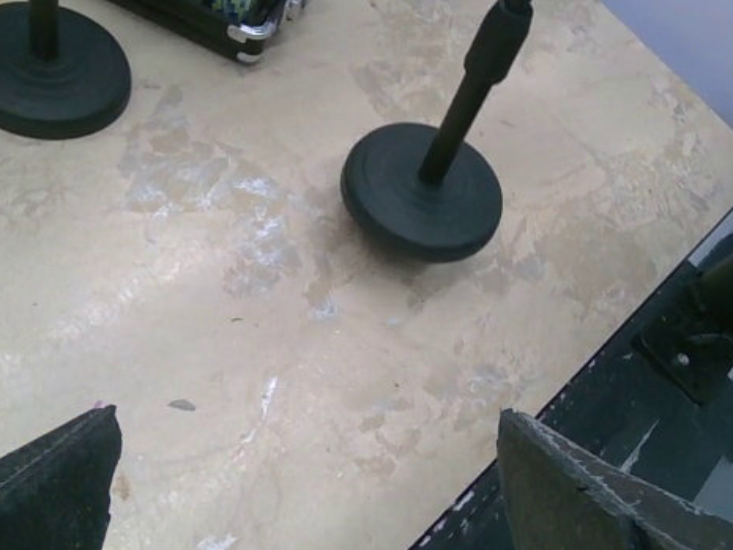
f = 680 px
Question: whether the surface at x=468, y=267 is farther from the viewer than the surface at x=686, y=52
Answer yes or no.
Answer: no

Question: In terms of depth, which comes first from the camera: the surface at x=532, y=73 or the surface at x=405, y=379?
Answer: the surface at x=405, y=379

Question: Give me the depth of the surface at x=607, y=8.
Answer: approx. 81.2 centimetres

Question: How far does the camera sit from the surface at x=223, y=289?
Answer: approx. 41.5 centimetres

